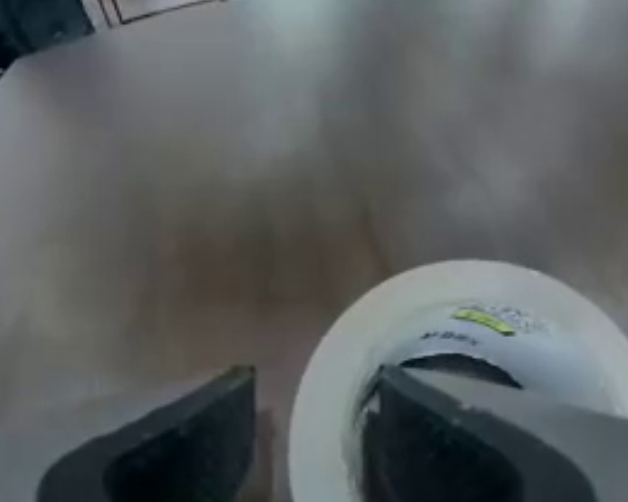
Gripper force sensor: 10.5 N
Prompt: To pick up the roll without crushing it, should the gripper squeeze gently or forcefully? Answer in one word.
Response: Gently

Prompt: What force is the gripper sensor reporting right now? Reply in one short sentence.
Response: The gripper force sensor reads 10.5 N.

Prompt: How much further away from here is the brown table at <266, 135> than the spot at pixel <512, 259>? Round it.
Response: 7 centimetres

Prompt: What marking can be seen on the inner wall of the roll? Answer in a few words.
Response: A yellow-green patch and dark print

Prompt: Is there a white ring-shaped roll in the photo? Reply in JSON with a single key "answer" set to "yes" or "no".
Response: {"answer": "yes"}

